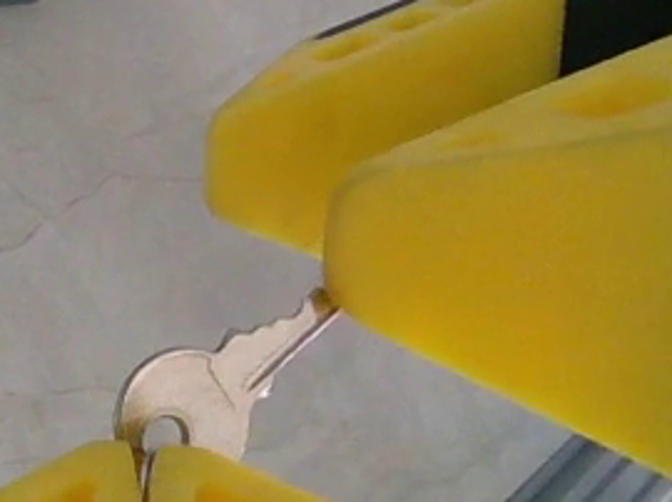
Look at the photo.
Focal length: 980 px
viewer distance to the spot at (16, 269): 34.1 cm
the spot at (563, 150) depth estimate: 9.2 cm
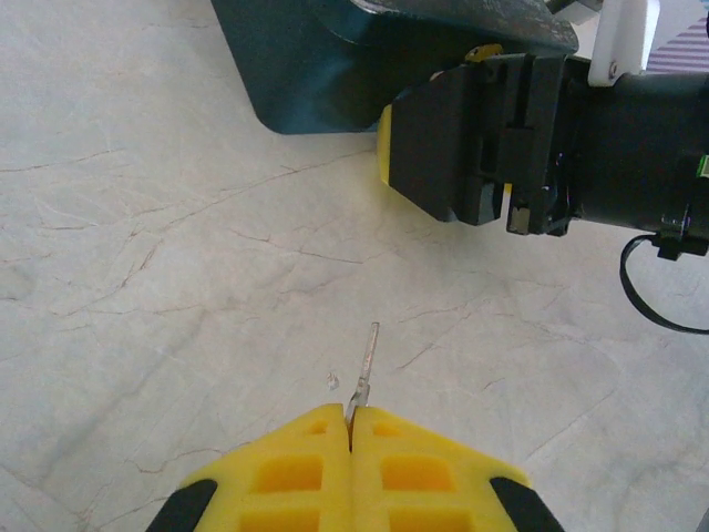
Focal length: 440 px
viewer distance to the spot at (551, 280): 27.3 cm
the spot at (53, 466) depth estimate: 11.6 cm
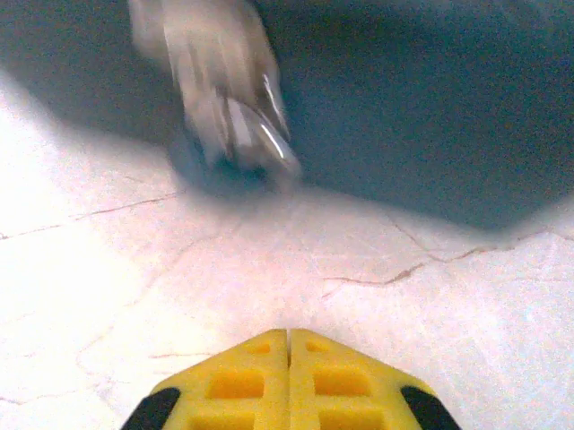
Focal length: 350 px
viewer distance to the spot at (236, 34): 12.4 cm
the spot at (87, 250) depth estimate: 11.0 cm
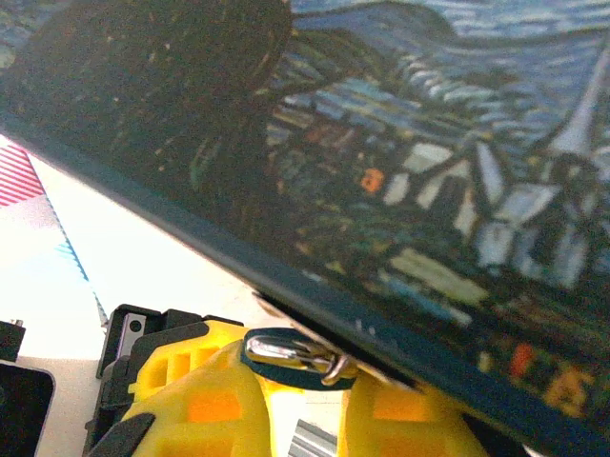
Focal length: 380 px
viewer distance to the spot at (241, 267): 6.4 cm
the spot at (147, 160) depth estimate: 7.1 cm
